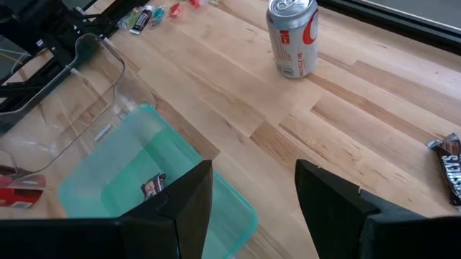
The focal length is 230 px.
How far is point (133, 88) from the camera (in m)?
0.483
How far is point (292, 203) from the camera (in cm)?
30.9
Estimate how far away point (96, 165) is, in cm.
36.8
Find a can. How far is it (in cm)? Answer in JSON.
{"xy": [292, 17], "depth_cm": 27.7}
